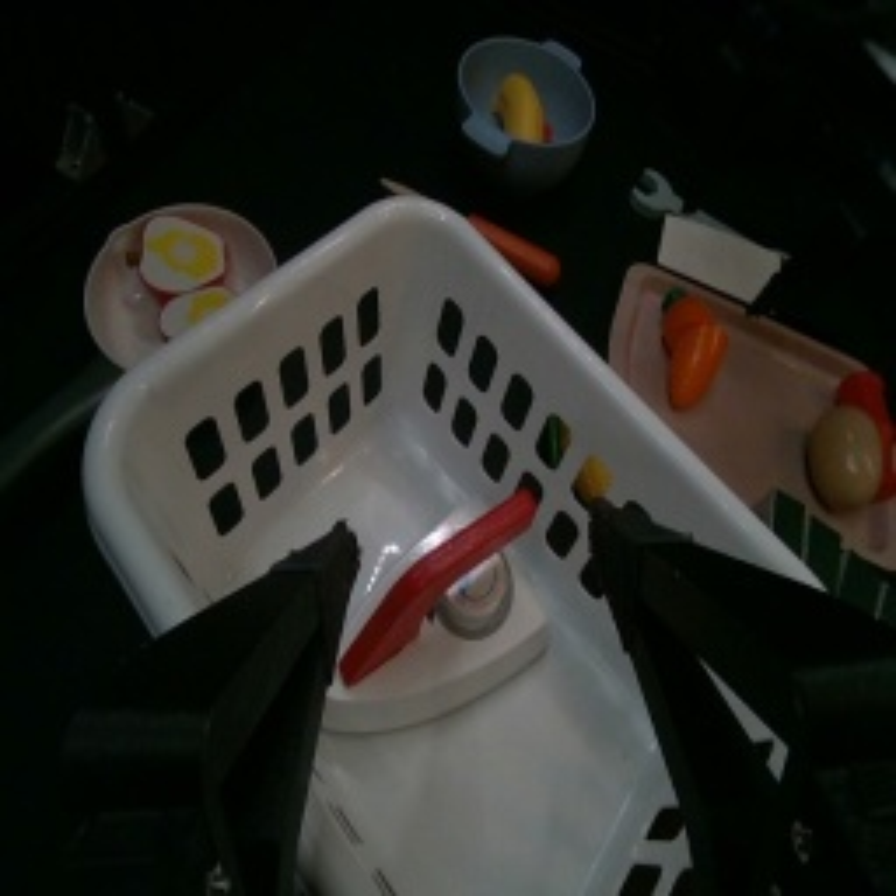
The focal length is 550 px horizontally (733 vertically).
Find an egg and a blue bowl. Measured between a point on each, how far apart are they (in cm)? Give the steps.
Egg: pixel (176, 267), depth ≈ 36.2 cm
Blue bowl: pixel (565, 99), depth ≈ 49.3 cm
Difference in the image plane ≈ 32.2 cm
Depth difference = 49.3 − 36.2 = 13.1 cm
Total distance = √(difference in the image plane² + depth difference²) = √(32.2² + 13.1²) = 34.8 cm
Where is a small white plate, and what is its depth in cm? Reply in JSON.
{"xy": [428, 659], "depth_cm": 27.0}
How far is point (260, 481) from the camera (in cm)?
30.3
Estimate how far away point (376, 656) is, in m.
0.253
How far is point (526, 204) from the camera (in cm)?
47.7
